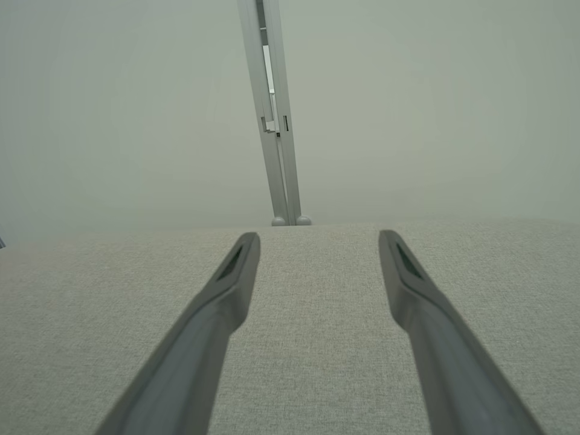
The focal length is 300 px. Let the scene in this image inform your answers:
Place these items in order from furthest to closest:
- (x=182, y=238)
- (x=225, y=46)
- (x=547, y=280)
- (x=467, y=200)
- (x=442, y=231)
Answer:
1. (x=467, y=200)
2. (x=225, y=46)
3. (x=182, y=238)
4. (x=442, y=231)
5. (x=547, y=280)

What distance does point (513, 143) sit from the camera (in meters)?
0.629

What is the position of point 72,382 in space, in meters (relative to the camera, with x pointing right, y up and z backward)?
(-0.191, -0.145, -0.268)

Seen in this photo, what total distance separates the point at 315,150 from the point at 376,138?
14.4 centimetres

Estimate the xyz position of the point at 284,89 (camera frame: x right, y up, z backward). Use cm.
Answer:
(-1.1, 28.3, -66.3)

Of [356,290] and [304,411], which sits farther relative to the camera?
[356,290]

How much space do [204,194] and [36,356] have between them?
1.820ft

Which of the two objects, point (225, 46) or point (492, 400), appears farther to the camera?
point (225, 46)

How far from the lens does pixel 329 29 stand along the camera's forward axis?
596 mm

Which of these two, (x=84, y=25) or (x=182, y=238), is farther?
(x=84, y=25)

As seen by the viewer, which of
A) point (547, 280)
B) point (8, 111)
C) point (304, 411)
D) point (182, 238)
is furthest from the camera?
point (8, 111)

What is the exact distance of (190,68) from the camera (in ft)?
2.220

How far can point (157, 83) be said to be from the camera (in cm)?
70.2

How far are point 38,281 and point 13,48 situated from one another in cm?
65.3

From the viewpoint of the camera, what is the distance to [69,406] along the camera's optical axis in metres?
0.248

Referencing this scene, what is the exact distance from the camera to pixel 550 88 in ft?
1.871

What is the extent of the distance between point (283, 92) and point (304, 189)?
0.769 ft

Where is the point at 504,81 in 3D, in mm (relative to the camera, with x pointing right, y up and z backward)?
(443, 280, -581)

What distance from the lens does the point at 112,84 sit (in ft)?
2.368

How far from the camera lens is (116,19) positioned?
0.655 m

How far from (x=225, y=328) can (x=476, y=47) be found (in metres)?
0.721

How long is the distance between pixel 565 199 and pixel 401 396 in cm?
74.9

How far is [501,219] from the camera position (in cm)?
44.0
